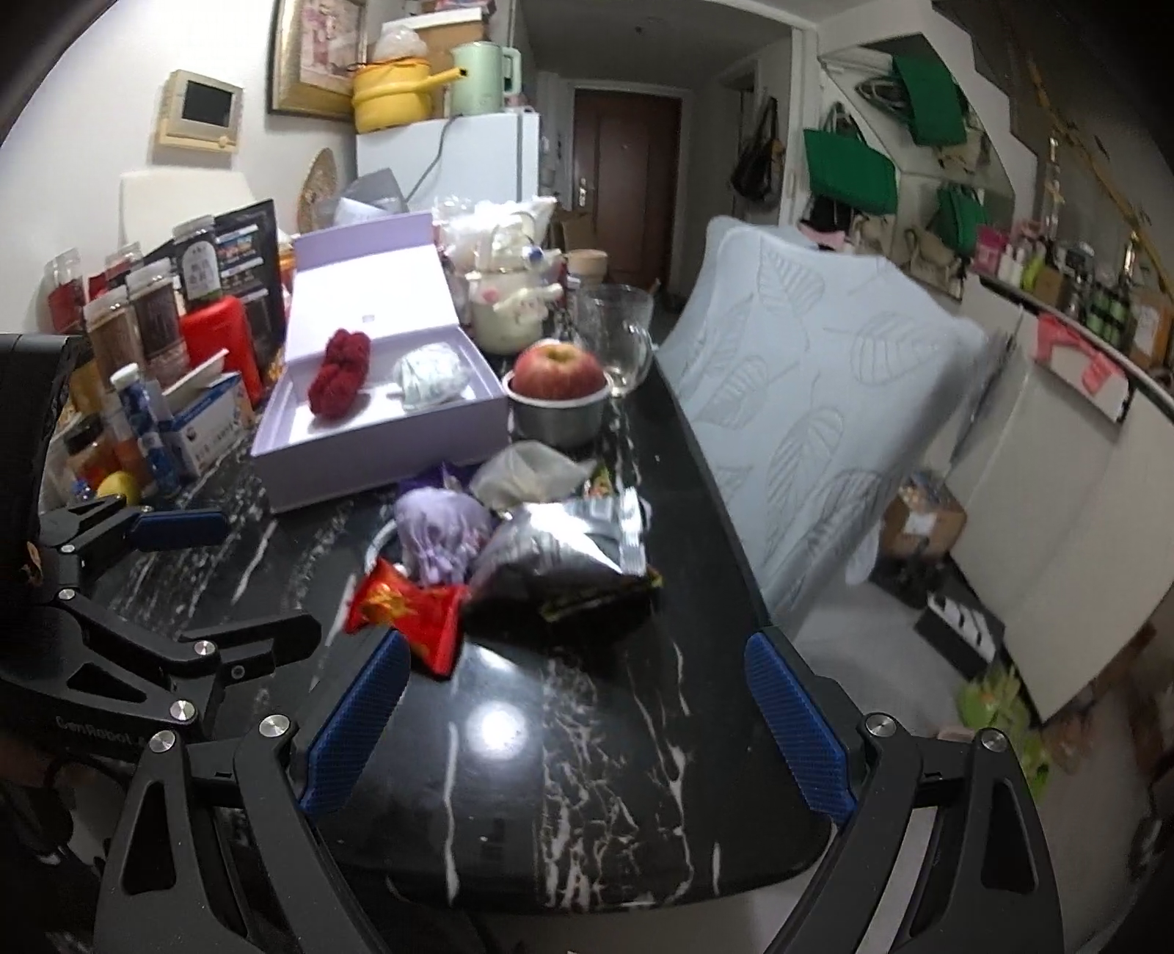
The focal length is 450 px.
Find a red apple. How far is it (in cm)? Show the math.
Position in the image: (552, 369)
Edge pixels: (514, 371), (602, 371)
Apparent size = 602 − 514 = 88 px
Actual size ≈ 7.4 cm
Depth = focal length × actual size ÷ apparent size = 450 × 7.4 ÷ 88 = 37.8 cm
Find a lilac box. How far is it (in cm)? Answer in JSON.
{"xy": [368, 276], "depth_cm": 53.7}
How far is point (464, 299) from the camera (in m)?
0.635
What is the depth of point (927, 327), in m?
0.288
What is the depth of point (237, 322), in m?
0.410
